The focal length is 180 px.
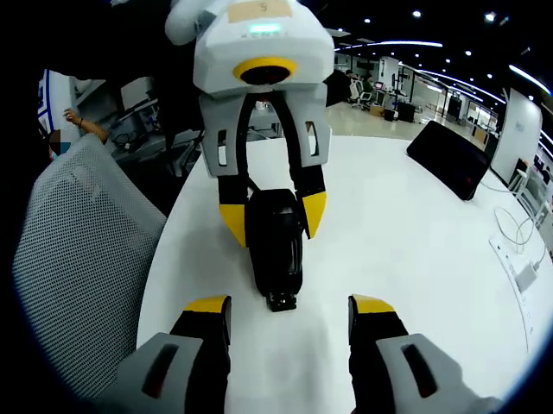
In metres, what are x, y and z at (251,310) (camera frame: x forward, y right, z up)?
(0.159, -0.031, -0.097)

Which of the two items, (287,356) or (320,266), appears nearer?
(287,356)

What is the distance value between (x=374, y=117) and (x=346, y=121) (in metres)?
1.06

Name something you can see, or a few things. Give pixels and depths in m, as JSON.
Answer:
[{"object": "black plastic tape measure case", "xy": [274, 238], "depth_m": 0.135}]

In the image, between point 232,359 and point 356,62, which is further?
point 356,62

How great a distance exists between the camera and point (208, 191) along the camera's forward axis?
309mm

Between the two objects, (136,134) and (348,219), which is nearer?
(348,219)

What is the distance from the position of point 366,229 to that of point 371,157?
23.9 centimetres

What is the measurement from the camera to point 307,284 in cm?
17.9

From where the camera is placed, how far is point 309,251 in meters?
0.21

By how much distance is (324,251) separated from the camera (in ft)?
0.68

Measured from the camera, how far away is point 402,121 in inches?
135.37

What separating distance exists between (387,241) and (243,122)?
216mm

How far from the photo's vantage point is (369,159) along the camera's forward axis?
0.38 meters

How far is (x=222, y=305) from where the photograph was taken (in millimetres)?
89

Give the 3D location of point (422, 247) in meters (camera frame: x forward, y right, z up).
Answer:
(0.197, 0.193, -0.049)

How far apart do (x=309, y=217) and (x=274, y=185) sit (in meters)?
0.17

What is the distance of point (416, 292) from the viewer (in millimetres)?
153
